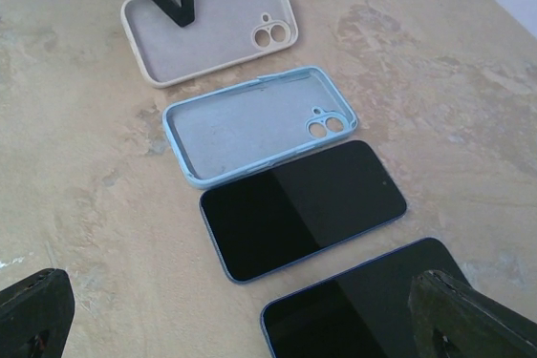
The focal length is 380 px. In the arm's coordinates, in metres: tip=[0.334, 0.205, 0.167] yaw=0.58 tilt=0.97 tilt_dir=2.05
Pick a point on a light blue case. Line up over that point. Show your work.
Light blue case: at (230, 133)
Where the gripper would land: (203, 336)
Offset right in the picture ≈ 0.013 m
Offset up in the picture ≈ 0.149 m
Picture right, in the arm's axes = (cos(yaw), sin(yaw)) = (cos(0.58), sin(0.58)) = (0.836, 0.548)
Picture up, in the arm's axes = (-sin(yaw), cos(yaw)) = (-0.548, 0.836)
Move = offset right * picture right + offset up * picture up = 0.013 * (0.836, 0.548) + 0.149 * (-0.548, 0.836) = (-0.071, 0.132) m
New position = tip + move = (0.334, 0.205) + (-0.071, 0.132) = (0.263, 0.337) m
Distance to move = sqrt((-0.071)^2 + 0.132^2) = 0.150 m
Lined up to begin with (within 0.02 m)? 0.150 >= 0.02, so no
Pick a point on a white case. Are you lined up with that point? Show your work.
White case: at (243, 7)
Where the gripper would land: (203, 336)
Offset right in the picture ≈ 0.019 m
Offset up in the picture ≈ 0.279 m
Picture right, in the arm's axes = (cos(yaw), sin(yaw)) = (cos(0.58), sin(0.58)) = (0.836, 0.548)
Picture up, in the arm's axes = (-sin(yaw), cos(yaw)) = (-0.548, 0.836)
Move = offset right * picture right + offset up * picture up = 0.019 * (0.836, 0.548) + 0.279 * (-0.548, 0.836) = (-0.137, 0.244) m
New position = tip + move = (0.334, 0.205) + (-0.137, 0.244) = (0.197, 0.449) m
Distance to move = sqrt((-0.137)^2 + 0.244^2) = 0.280 m
Lined up (within 0.02 m)? 0.280 >= 0.02, so no
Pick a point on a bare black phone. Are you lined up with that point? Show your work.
Bare black phone: at (270, 219)
Where the gripper would land: (203, 336)
Offset right in the picture ≈ 0.042 m
Offset up in the picture ≈ 0.077 m
Picture right, in the arm's axes = (cos(yaw), sin(yaw)) = (cos(0.58), sin(0.58)) = (0.836, 0.548)
Picture up, in the arm's axes = (-sin(yaw), cos(yaw)) = (-0.548, 0.836)
Move = offset right * picture right + offset up * picture up = 0.042 * (0.836, 0.548) + 0.077 * (-0.548, 0.836) = (-0.007, 0.087) m
New position = tip + move = (0.334, 0.205) + (-0.007, 0.087) = (0.327, 0.292) m
Distance to move = sqrt((-0.007)^2 + 0.087^2) = 0.087 m
Lined up (within 0.02 m)? 0.087 >= 0.02, so no
